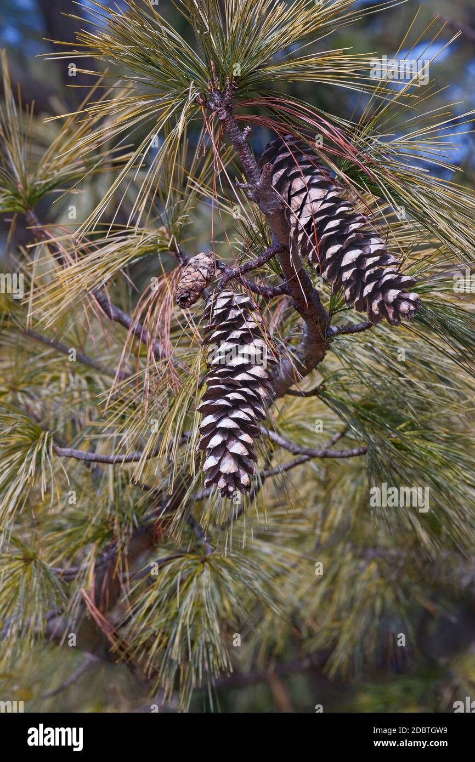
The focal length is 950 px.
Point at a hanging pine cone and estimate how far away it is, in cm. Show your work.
Location: (233, 391)
Edges: (228, 496), (236, 293)
Span in the image = √((236 − 228)² + (496 − 293)²) = 203 px
Physical span ≈ 13.5 cm
Depth = focal length × physical span / span in the image = 950 × 13.5 / 203 = 63.2 cm
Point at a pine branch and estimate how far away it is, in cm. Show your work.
Location: (286, 257)
Edges: (215, 76), (314, 369)
Span in the image = √((314 − 215)² + (369 − 76)²) = 309 px
Physical span ≈ 21.7 cm
Depth = focal length × physical span / span in the image = 950 × 21.7 / 309 = 66.7 cm
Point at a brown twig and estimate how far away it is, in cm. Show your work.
Location: (312, 449)
Edges: (262, 433), (365, 454)
Span in the image = √((365 − 262)² + (454 − 433)²) = 105 px
Physical span ≈ 9.2 cm
Depth = focal length × physical span / span in the image = 950 × 9.2 / 105 = 83.2 cm
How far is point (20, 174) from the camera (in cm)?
88.7
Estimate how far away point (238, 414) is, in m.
0.624
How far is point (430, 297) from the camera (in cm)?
71.9
